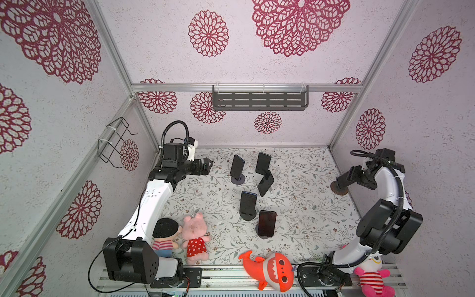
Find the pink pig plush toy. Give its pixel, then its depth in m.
(194, 227), 0.817 m
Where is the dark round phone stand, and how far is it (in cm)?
(264, 237), 84.6 cm
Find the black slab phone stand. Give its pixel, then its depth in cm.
(247, 212), 88.9 cm
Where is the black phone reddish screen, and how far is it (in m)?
(267, 221), 0.788 m
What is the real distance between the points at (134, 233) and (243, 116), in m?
0.863
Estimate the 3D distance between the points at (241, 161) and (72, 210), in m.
0.681
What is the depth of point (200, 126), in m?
1.155
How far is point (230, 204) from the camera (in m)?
0.973
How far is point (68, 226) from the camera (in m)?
0.617
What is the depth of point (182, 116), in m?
1.099
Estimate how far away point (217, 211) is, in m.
0.947
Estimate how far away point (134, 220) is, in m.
0.446
